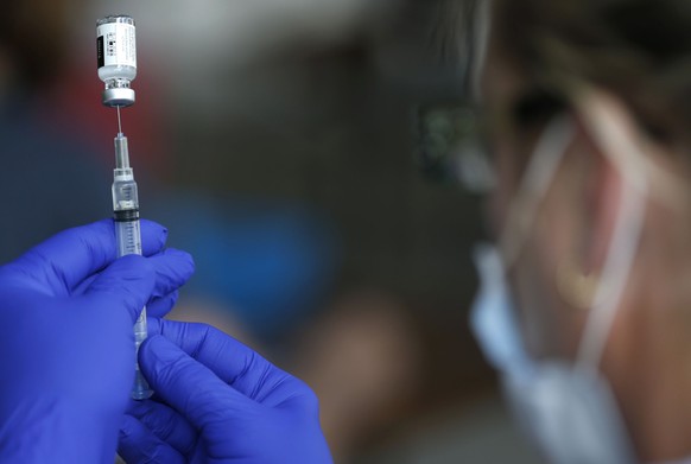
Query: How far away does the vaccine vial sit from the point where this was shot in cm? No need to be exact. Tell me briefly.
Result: In this image, the depth of the vaccine vial is roughly 37 cm.
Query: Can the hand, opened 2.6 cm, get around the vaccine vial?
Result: yes
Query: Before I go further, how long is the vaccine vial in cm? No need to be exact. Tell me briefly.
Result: The maximum extent of the vaccine vial is roughly 4 cm.
